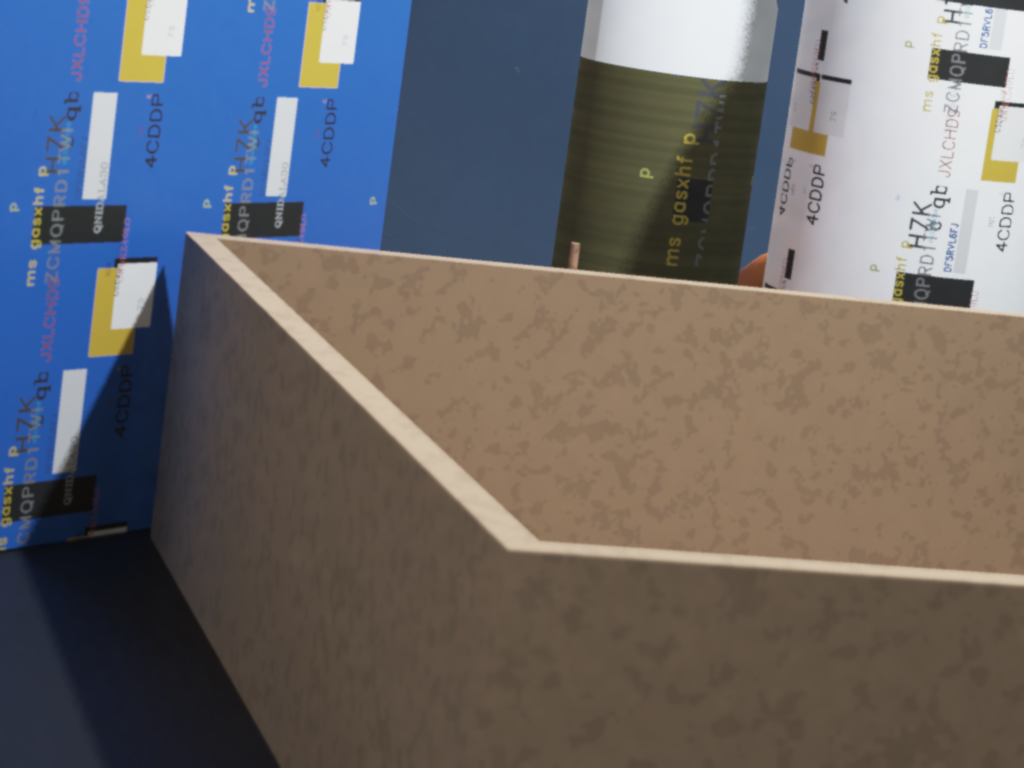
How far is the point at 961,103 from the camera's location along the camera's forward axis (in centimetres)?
81.1

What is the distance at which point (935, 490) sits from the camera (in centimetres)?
75.5

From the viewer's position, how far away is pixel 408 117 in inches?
54.13

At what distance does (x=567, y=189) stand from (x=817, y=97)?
4.92 inches

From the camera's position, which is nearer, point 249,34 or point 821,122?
point 249,34

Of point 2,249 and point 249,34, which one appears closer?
point 2,249

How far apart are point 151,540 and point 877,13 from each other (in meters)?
0.257

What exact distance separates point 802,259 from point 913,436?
98 millimetres

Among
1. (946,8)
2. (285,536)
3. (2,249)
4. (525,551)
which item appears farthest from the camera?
(946,8)

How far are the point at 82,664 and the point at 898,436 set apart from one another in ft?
0.804

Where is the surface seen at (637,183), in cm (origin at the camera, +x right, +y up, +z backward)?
(3.9, 6.2, -91.1)

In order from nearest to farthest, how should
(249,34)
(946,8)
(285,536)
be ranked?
(285,536) < (249,34) < (946,8)

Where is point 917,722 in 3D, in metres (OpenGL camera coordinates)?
(0.060, -0.050, -0.436)

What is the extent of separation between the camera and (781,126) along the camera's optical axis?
51.17 inches

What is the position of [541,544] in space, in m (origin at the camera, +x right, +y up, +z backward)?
(0.004, -0.023, -0.420)

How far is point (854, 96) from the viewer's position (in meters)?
0.818

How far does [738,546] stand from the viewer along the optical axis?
74.4cm

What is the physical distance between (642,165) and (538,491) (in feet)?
0.684

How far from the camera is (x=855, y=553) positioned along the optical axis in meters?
0.753

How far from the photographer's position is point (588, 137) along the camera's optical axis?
0.920 m

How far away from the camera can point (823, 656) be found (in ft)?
1.411

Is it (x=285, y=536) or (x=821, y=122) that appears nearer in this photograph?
(x=285, y=536)

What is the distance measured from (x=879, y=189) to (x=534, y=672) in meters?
0.421
